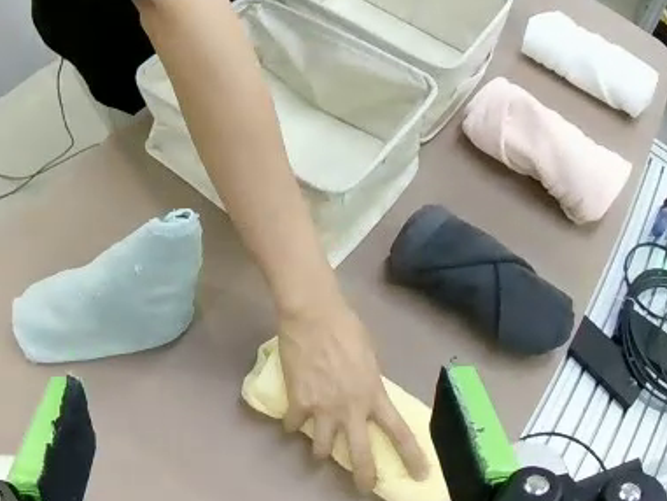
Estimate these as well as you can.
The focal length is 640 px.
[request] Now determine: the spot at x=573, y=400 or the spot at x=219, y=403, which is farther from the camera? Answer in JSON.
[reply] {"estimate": "spot at x=573, y=400"}
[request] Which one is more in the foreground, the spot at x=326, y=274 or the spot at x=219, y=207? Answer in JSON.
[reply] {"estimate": "spot at x=326, y=274"}
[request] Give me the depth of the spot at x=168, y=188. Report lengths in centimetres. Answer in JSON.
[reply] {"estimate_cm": 72.1}
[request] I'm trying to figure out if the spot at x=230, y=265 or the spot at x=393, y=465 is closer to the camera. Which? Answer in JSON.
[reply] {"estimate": "spot at x=393, y=465"}
